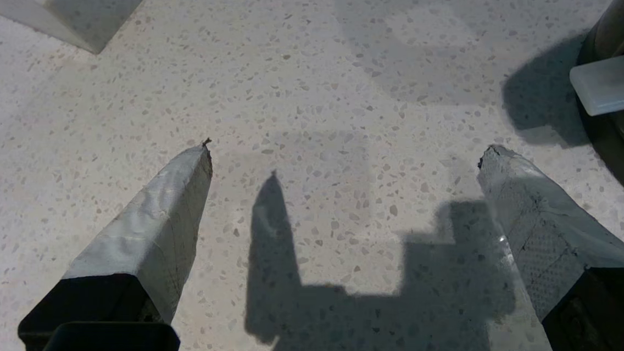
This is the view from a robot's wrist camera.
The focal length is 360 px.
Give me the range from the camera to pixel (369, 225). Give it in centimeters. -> 15.4 centimeters
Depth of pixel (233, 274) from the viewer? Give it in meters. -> 0.158 meters
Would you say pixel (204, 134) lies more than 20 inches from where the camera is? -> no
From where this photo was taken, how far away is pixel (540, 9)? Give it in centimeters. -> 17.8 centimeters
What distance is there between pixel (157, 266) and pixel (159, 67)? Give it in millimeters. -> 167 millimeters
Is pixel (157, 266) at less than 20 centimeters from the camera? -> yes
